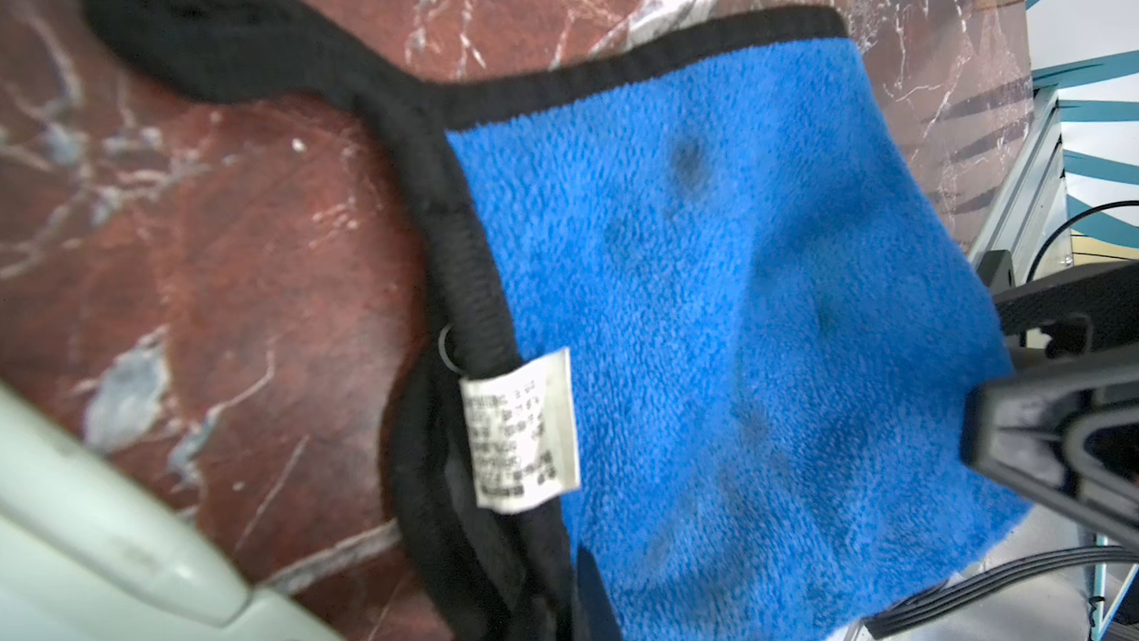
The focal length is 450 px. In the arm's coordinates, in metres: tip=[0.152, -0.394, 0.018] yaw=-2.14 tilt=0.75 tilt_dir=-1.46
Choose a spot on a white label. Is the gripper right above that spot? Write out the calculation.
White label: pixel (519, 430)
Spot straight below the gripper: (544, 555)
Gap right in the picture ≈ -0.017 m
Gap up in the picture ≈ 0.033 m
Picture right, in the arm's axes = (cos(yaw), sin(yaw)) = (cos(-2.14), sin(-2.14)) = (-0.539, -0.842)
Picture up, in the arm's axes = (-sin(yaw), cos(yaw)) = (0.842, -0.539)
Move = gap right × picture right + gap up × picture up = -0.017 × (-0.539, -0.842) + 0.033 × (0.842, -0.539) = (0.037, -0.003) m
New position = tip + move = (0.152, -0.394) + (0.037, -0.003) = (0.189, -0.397) m
Length of the move = √(0.037² + (-0.003)²) = 0.037 m
Lined up (within 0.02 m)? 0.037 ≥ 0.02, so no
